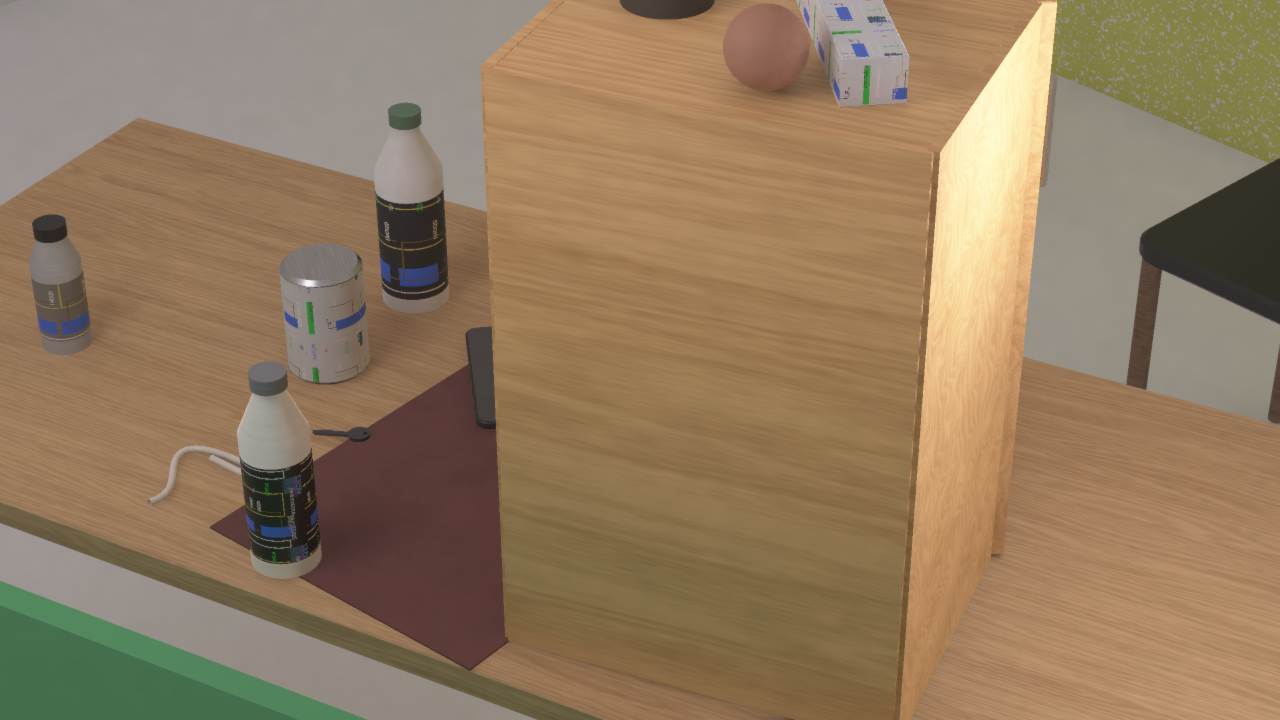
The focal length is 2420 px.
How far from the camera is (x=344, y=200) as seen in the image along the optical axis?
8.146 feet

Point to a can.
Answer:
(324, 313)

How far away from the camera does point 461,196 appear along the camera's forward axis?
4246 millimetres

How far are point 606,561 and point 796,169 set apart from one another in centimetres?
38.5

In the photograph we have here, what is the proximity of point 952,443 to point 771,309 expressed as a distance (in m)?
0.20

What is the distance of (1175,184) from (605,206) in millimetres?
2819

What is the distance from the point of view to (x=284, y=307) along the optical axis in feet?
7.12

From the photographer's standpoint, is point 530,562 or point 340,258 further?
point 340,258

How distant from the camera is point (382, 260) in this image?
228.4 centimetres

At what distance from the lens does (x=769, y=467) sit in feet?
5.55

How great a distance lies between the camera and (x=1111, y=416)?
2146 mm

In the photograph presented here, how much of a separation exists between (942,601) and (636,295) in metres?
0.36

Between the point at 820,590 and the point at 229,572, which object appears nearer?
the point at 820,590

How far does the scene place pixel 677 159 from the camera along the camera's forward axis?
5.223 feet

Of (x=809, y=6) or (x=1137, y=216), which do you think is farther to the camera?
(x=1137, y=216)

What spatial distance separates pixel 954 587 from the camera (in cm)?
185.4

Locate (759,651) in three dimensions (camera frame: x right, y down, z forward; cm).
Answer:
(8.8, 21.5, 178.4)

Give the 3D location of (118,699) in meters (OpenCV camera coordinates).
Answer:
(-0.335, 0.218, 1.554)
